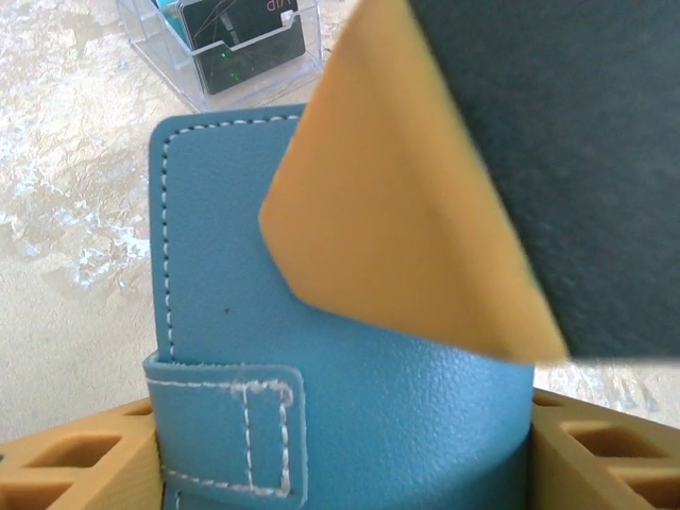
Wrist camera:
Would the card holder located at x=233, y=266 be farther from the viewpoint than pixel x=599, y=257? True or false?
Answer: True.
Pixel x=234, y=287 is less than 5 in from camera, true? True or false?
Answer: True.
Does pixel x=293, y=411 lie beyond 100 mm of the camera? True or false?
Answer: False.
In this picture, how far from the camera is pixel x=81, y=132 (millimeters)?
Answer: Roughly 253 mm.
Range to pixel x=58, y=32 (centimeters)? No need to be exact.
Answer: Roughly 28 cm.
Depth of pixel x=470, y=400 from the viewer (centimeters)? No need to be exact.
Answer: Roughly 6 cm.
